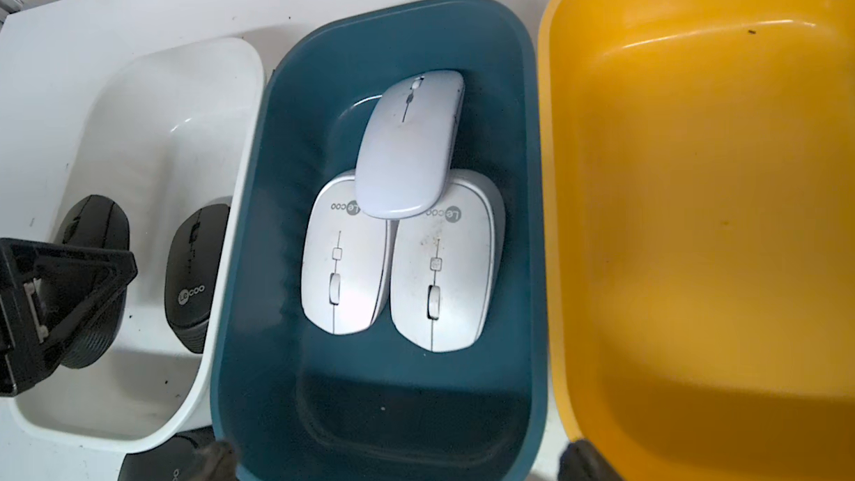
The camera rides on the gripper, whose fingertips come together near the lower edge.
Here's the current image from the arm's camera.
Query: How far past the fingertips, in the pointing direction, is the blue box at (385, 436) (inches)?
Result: approx. 4.5 in
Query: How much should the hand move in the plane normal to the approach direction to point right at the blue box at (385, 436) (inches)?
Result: left by 0.4 in and down by 5.5 in
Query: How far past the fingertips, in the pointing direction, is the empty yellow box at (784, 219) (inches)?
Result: approx. 5.5 in
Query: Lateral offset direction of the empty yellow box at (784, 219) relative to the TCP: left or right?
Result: right
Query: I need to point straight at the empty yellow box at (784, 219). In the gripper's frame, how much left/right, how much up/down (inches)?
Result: right by 7.4 in and down by 0.9 in
